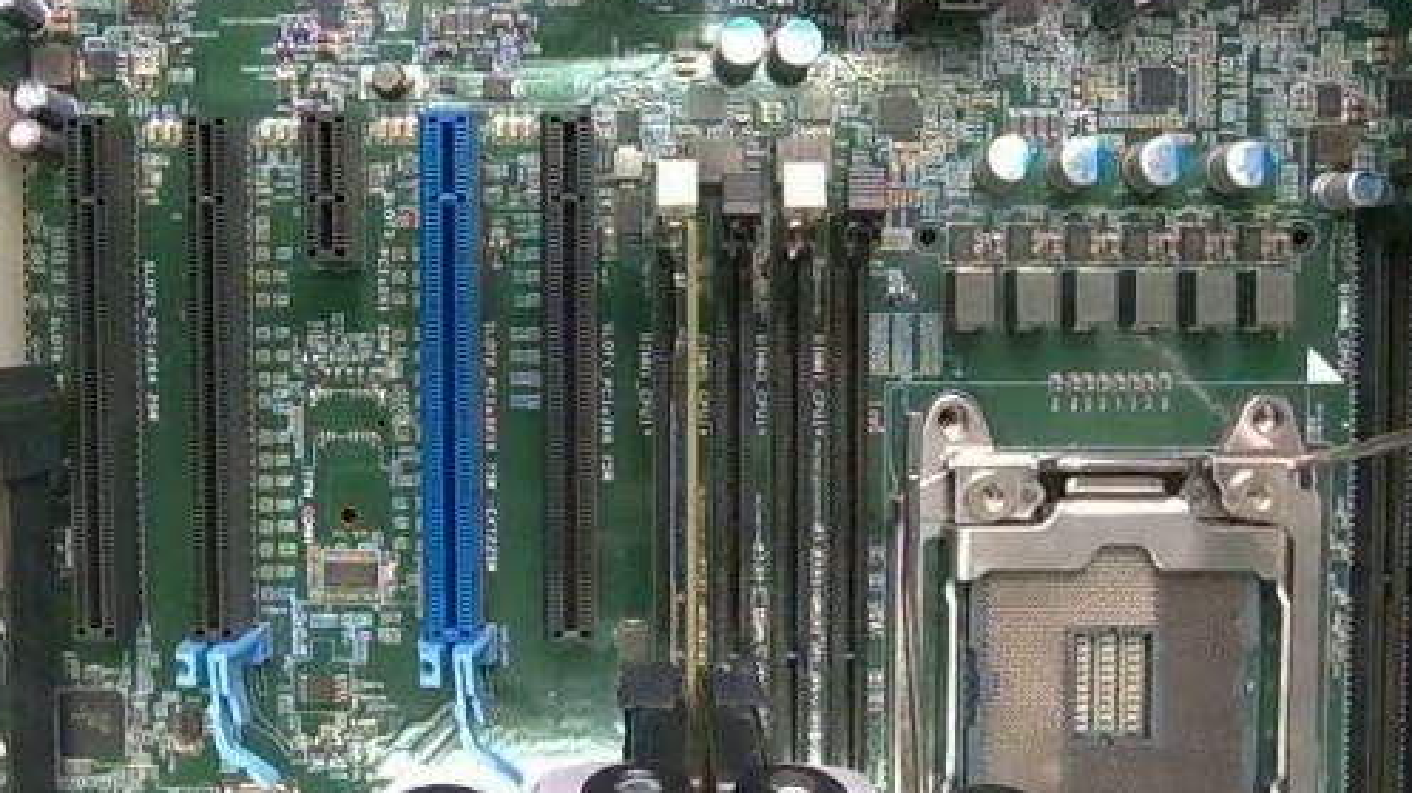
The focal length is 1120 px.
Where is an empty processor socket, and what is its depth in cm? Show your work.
Pixel: (1112, 646)
Edge pixels: (947, 640), (1322, 640)
Size in pixels = 1322 - 947 = 375 px
True size ≈ 6.8 cm
Depth = focal length × true size / size in pixels = 1120 × 6.8 / 375 = 20.3 cm
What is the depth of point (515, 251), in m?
0.198
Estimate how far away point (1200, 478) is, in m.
0.197
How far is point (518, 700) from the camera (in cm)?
20.1
